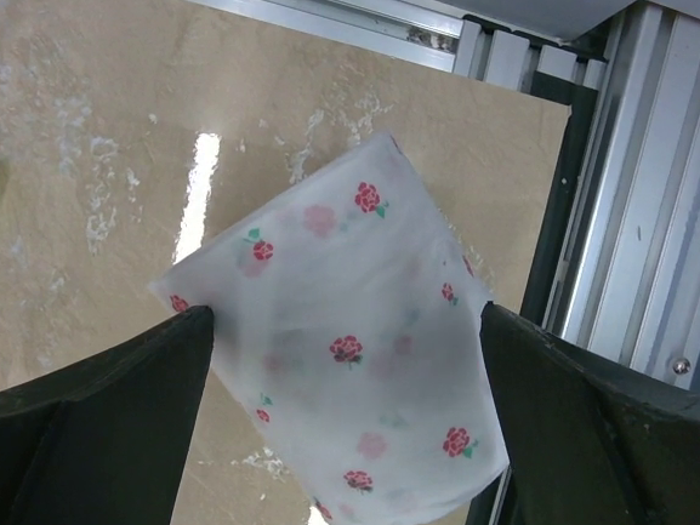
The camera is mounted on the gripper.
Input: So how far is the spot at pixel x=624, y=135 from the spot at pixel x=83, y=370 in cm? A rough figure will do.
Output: 28
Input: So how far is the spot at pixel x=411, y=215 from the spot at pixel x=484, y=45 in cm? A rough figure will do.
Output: 17
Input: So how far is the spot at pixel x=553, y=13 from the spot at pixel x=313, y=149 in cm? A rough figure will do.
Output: 15
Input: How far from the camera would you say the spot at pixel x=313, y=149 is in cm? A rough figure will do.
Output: 24
